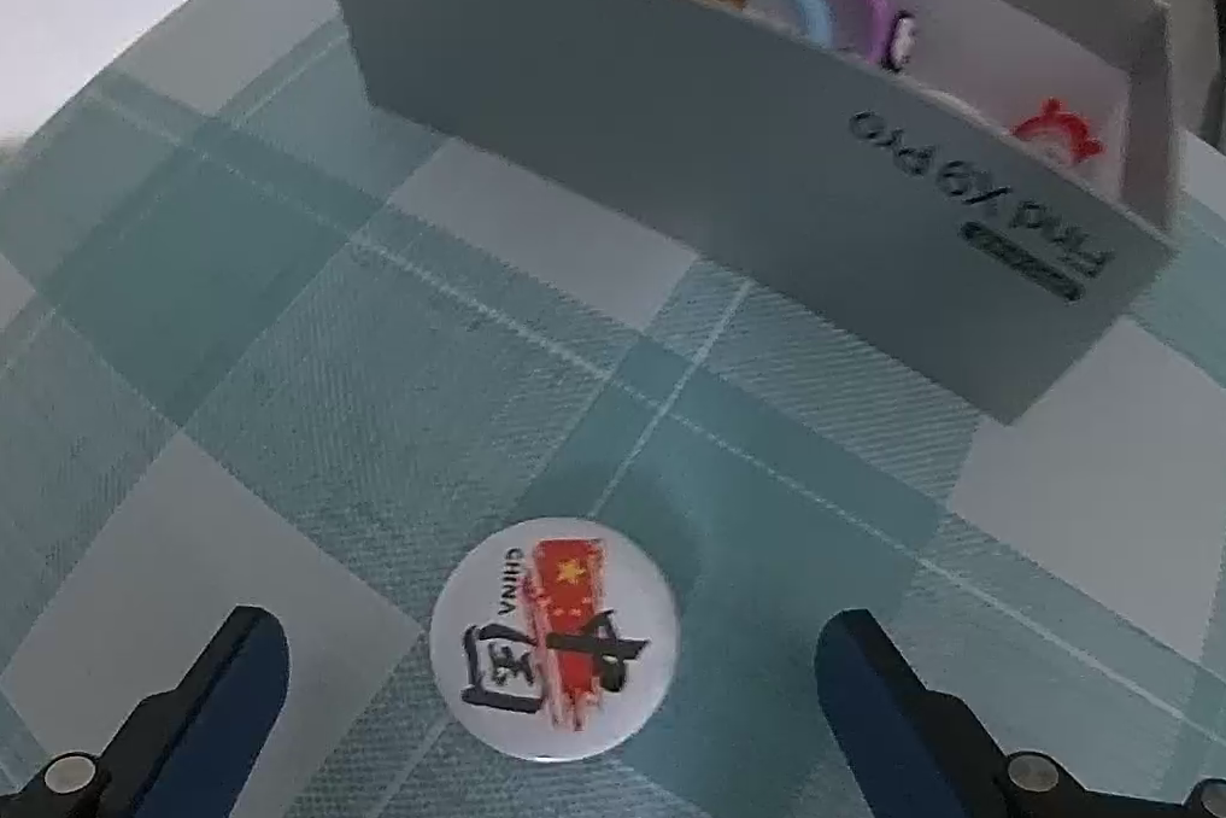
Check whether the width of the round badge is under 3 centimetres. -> No
